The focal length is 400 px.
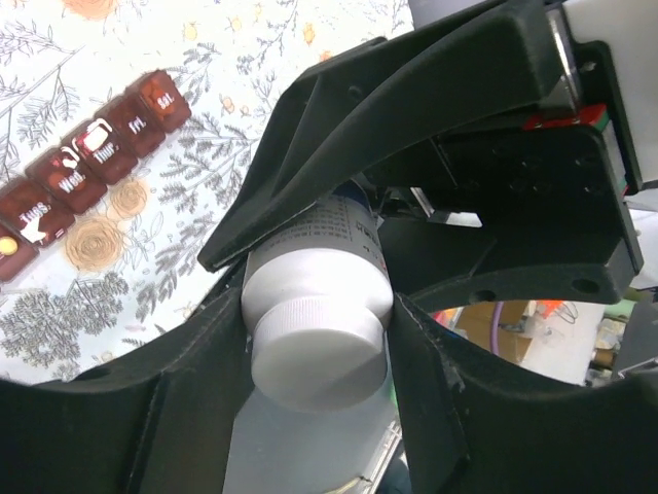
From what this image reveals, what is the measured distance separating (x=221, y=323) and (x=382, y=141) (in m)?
0.067

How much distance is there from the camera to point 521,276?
0.135 metres

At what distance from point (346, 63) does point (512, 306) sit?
2209 mm

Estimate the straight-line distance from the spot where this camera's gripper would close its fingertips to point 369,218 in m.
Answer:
0.036

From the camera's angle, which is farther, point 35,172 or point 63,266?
point 63,266

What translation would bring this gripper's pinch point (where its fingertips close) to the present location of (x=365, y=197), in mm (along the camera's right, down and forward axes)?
(20, -40, 20)

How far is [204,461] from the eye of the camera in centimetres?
9.3

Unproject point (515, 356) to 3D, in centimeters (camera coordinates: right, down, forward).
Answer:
(102.1, 55.5, 210.1)

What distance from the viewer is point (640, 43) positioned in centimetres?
9.2

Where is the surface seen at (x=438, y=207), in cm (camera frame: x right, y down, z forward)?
(4.9, -1.8, 16.8)

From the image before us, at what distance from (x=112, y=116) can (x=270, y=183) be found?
0.181 meters

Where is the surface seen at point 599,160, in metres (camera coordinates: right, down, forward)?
(0.073, -0.024, 0.105)

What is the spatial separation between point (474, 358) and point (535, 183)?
6.8cm

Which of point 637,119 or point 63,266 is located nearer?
point 637,119

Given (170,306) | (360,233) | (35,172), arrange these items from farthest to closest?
1. (170,306)
2. (35,172)
3. (360,233)

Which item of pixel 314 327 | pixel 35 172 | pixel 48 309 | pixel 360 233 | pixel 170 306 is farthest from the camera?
pixel 170 306

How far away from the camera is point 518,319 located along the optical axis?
6.651 feet

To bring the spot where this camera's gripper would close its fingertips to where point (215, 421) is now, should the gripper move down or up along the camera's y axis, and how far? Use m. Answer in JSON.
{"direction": "down", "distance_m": 0.025}

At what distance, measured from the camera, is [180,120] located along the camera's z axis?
0.978 feet

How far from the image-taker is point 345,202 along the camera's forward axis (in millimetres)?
148

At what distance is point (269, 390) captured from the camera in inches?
4.55

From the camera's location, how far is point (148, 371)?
7.4 cm

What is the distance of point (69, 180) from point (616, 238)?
0.282 m

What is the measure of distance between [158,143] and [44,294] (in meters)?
0.130

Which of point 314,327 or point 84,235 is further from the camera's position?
point 84,235

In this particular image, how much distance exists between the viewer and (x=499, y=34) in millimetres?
81

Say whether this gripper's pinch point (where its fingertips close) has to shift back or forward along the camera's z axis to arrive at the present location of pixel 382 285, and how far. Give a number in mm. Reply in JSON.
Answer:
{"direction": "back", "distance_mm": 24}
